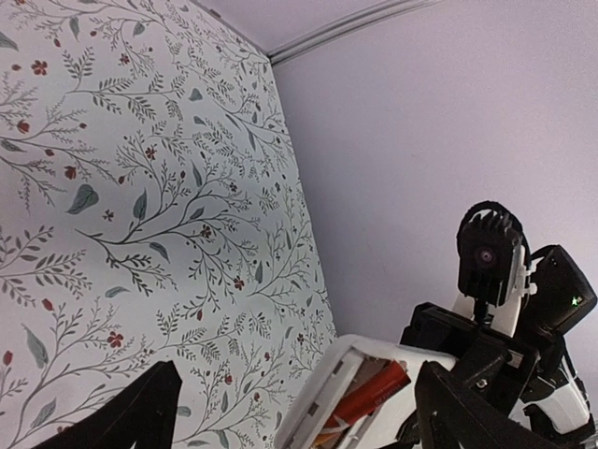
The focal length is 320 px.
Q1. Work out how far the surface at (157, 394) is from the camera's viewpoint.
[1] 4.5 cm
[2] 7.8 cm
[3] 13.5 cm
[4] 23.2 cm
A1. 2

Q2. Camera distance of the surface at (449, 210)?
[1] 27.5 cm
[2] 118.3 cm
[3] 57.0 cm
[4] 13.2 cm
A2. 3

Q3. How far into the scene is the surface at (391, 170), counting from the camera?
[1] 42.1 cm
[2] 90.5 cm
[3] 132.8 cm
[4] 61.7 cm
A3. 4

